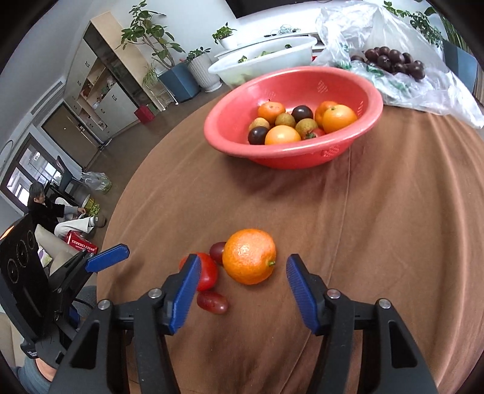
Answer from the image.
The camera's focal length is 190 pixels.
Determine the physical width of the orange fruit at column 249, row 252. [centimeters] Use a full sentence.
The physical width of the orange fruit at column 249, row 252 comes out to 3.7 cm.
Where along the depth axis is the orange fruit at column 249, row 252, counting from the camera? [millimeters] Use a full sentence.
Seen from the camera, the orange fruit at column 249, row 252 lies at a depth of 117 mm.
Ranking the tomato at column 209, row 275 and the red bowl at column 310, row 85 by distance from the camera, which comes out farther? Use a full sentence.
When the tomato at column 209, row 275 and the red bowl at column 310, row 85 are compared by camera distance, the farther is the red bowl.
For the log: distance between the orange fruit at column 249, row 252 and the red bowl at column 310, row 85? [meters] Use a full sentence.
The Euclidean distance from the orange fruit at column 249, row 252 to the red bowl at column 310, row 85 measures 0.236 m.
